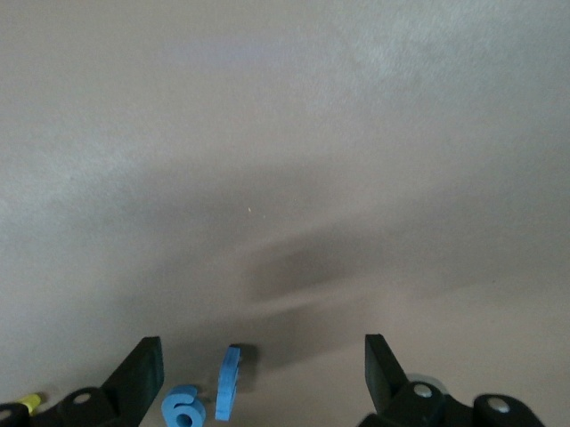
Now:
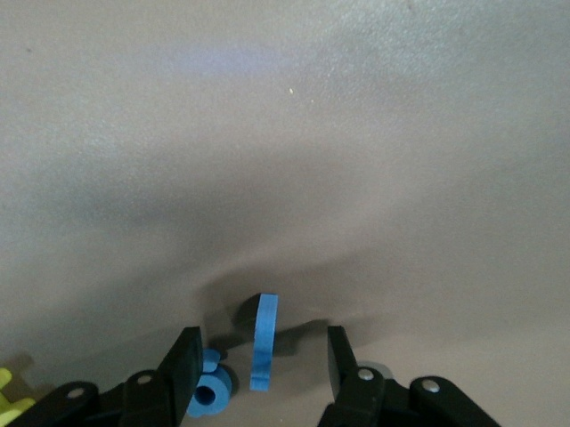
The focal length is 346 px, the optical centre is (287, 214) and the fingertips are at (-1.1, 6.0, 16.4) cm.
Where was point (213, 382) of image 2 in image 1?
[191, 411]
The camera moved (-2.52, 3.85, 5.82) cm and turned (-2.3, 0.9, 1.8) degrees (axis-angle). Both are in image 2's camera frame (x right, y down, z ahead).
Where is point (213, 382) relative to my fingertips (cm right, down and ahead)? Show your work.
Same point in image 1: (191, 411)
Lens distortion: small
Without the rotation = (191, 411) rotated by (2.3, -0.9, -1.8) degrees = (193, 397)
Parallax in x = 193 - 213 = -20 px
Pixels from centre = 193 - 287 = -94 px
Depth = (focal length × move right - pixels from centre × move ahead) / parallax = (346 × (-2.52) - (-94) × 5.82) / (-20) = (-871.92 - (-547.08)) / (-20) = -324.84 / (-20) = 16.2 cm
Right of the camera = (x - centre x) × depth / focal length = (213 - 287) × 16.2 / 346 = -3.5 cm
Down from the camera = (y - centre y) × depth / focal length = (382 - 214) × 16.2 / 346 = 7.9 cm
Offset = (right, down, depth) - fingertips = (-3.5, 7.9, 16.2) - (-1.1, 6.0, 16.4) = (-2.4, 1.9, -0.2) cm
Between the fingers? no
